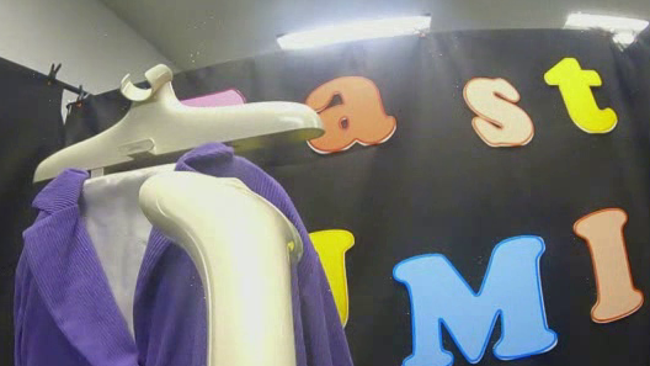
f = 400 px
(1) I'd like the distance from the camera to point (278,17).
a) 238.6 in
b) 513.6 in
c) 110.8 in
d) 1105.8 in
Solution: c)
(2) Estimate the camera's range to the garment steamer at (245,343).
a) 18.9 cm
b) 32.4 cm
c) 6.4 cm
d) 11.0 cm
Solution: d)
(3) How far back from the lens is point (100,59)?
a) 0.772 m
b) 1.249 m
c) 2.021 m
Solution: c)
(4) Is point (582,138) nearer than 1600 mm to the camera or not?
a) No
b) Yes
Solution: b)
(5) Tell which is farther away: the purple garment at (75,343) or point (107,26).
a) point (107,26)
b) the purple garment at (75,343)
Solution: a)
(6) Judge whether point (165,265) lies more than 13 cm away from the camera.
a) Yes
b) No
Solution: a)
